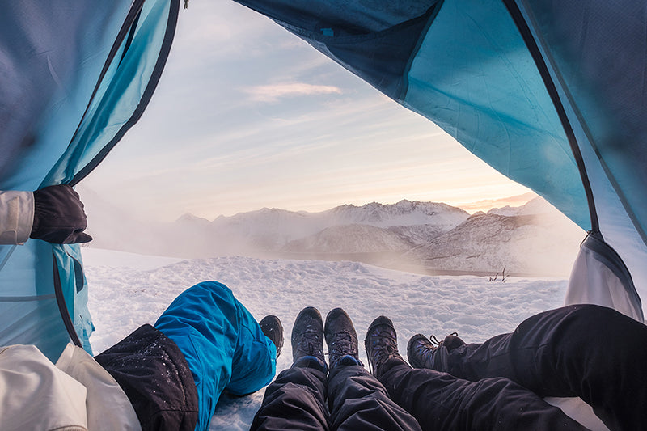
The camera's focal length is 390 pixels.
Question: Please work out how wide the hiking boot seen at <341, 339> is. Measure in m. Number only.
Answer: 0.11

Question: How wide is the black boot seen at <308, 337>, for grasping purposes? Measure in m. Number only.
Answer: 0.11

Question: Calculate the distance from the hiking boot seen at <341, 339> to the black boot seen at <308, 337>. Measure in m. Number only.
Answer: 0.12

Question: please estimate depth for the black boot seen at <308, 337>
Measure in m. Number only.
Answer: 1.36

